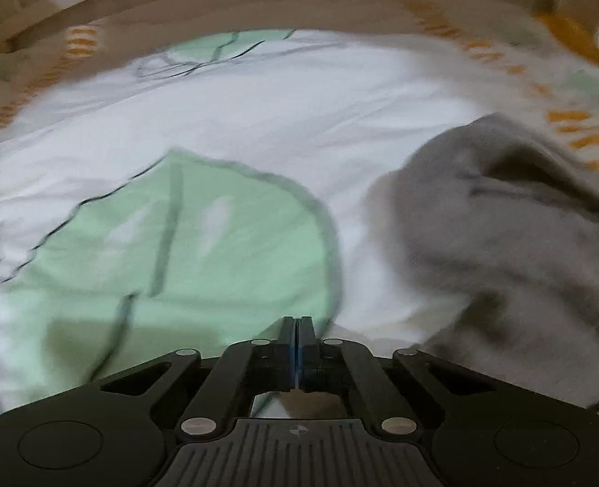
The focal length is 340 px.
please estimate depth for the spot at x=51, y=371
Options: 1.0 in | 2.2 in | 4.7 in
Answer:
4.7 in
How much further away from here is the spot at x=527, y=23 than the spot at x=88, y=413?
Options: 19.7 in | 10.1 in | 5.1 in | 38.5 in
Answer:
19.7 in
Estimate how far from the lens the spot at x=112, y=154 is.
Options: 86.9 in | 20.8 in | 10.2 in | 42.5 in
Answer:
10.2 in
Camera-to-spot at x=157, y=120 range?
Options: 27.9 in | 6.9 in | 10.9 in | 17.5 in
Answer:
10.9 in
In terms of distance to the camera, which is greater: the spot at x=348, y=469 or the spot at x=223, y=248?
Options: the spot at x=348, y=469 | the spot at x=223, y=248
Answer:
the spot at x=223, y=248
